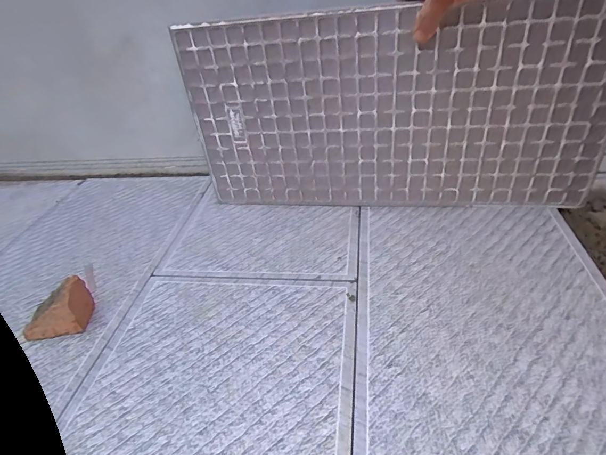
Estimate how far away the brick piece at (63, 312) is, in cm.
49.9
